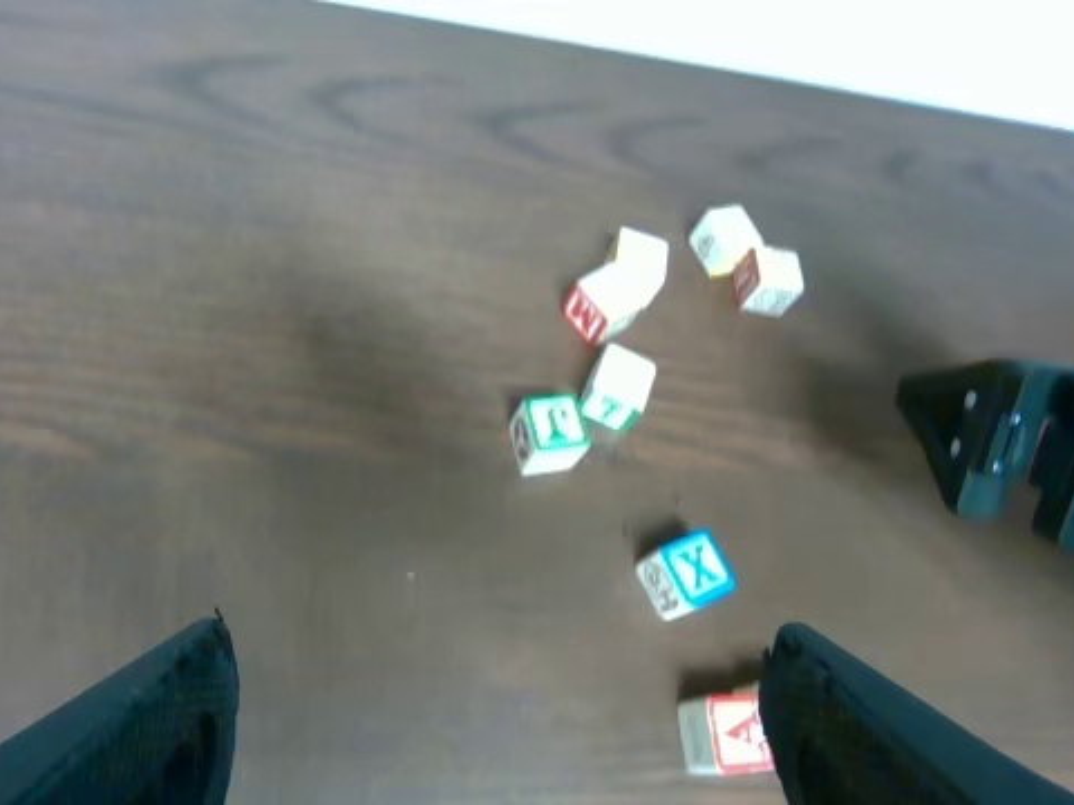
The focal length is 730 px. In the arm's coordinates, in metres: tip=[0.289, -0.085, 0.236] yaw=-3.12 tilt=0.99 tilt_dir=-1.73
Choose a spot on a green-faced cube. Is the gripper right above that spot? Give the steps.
Green-faced cube: at (549, 428)
Spot straight below the gripper: (347, 761)
Gap right in the image ~ 0.081 m
Gap up in the image ~ 0.149 m
Image right, in the arm's axes = (cos(yaw), sin(yaw)) = (cos(-3.12), sin(-3.12)) = (-1.000, -0.022)
Image up, in the arm's axes = (-sin(yaw), cos(yaw)) = (0.022, -1.000)
Move = gap right * image right + gap up * image up = 0.081 * (-1.000, -0.022) + 0.149 * (0.022, -1.000) = (-0.078, -0.151) m
Target = tip + move = (0.289, -0.085) + (-0.078, -0.151) = (0.211, -0.236) m
Length of the move = sqrt((-0.078)**2 + (-0.151)**2) = 0.170 m
Lined up (within 0.02 m)? 0.170 >= 0.02, so no
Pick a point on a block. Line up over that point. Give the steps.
Block: at (623, 376)
Spot straight below the gripper: (347, 761)
Gap right in the image ~ 0.122 m
Gap up in the image ~ 0.184 m
Image right, in the arm's axes = (cos(yaw), sin(yaw)) = (cos(-3.12), sin(-3.12)) = (-1.000, -0.022)
Image up, in the arm's axes = (-sin(yaw), cos(yaw)) = (0.022, -1.000)
Move = gap right * image right + gap up * image up = 0.122 * (-1.000, -0.022) + 0.184 * (0.022, -1.000) = (-0.118, -0.187) m
Target = tip + move = (0.289, -0.085) + (-0.118, -0.187) = (0.171, -0.272) m
Length of the move = sqrt((-0.118)**2 + (-0.187)**2) = 0.221 m
Already lined up (within 0.02 m)? 0.221 >= 0.02, so no
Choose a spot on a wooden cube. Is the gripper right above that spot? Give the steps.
Wooden cube: at (723, 235)
Spot straight below the gripper: (347, 761)
Gap right in the image ~ 0.197 m
Gap up in the image ~ 0.297 m
Image right, in the arm's axes = (cos(yaw), sin(yaw)) = (cos(-3.12), sin(-3.12)) = (-1.000, -0.022)
Image up, in the arm's axes = (-sin(yaw), cos(yaw)) = (0.022, -1.000)
Move = gap right * image right + gap up * image up = 0.197 * (-1.000, -0.022) + 0.297 * (0.022, -1.000) = (-0.190, -0.301) m
Target = tip + move = (0.289, -0.085) + (-0.190, -0.301) = (0.099, -0.386) m
Length of the move = sqrt((-0.190)**2 + (-0.301)**2) = 0.356 m
Lined up (within 0.02 m)? 0.356 >= 0.02, so no
